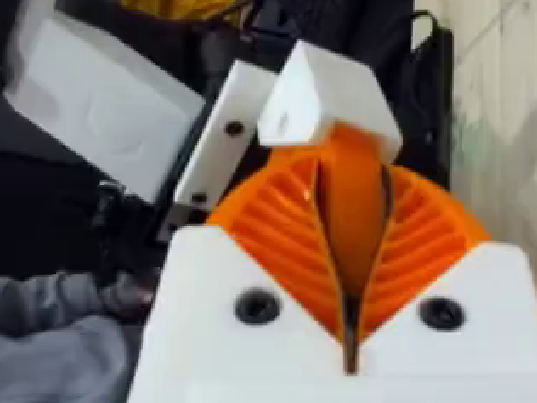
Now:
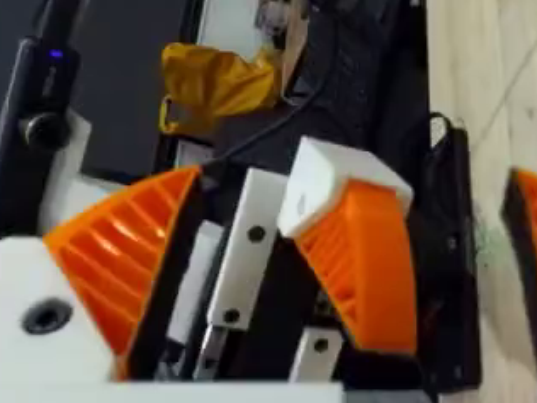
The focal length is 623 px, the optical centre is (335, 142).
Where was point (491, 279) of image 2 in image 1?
[466, 172]
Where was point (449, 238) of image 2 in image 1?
[426, 133]
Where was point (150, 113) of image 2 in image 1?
hidden
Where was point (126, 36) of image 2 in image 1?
out of view
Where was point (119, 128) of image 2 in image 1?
hidden
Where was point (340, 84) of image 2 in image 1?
out of view
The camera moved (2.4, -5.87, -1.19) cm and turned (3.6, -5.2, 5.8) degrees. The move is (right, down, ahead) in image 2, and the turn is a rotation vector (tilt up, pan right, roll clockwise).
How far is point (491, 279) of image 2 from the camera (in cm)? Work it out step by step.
In image 1: (466, 172)
Lens distortion: small
With the camera's turn undone = (466, 172) rotated by (-3.6, 5.2, -5.8) degrees = (531, 196)
Parallax in y = 196 - 279 = -83 px
Pixels from centre = 196 - 142 = 54 px
Depth = (focal length * move down - pixels from centre * move ahead) / parallax = (623 * (-5.87) - 54 * (-1.19)) / (-83) = (-3657.01 - (-64.26)) / (-83) = -3592.75 / (-83) = 43.3 cm
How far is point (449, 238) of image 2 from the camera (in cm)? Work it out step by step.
In image 1: (426, 133)
Lens distortion: small
With the camera's turn undone = (426, 133) rotated by (-3.6, 5.2, -5.8) degrees = (485, 160)
Parallax in y = 160 - 238 = -78 px
Pixels from centre = 160 - 142 = 18 px
Depth = (focal length * move down - pixels from centre * move ahead) / parallax = (623 * (-5.87) - 18 * (-1.19)) / (-78) = (-3657.01 - (-21.42)) / (-78) = -3635.59 / (-78) = 46.6 cm
